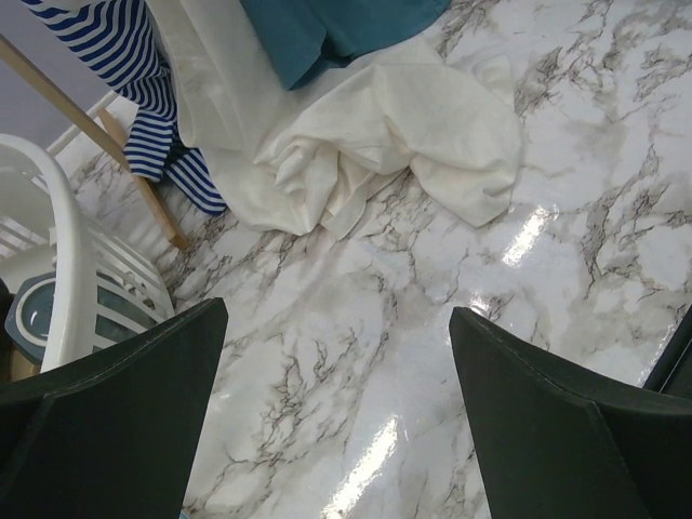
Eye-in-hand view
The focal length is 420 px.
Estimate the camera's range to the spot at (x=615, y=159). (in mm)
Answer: 368 millimeters
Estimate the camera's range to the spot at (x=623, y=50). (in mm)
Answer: 415 millimeters
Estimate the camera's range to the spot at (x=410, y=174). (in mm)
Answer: 416 millimeters
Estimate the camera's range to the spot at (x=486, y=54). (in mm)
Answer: 459 millimeters
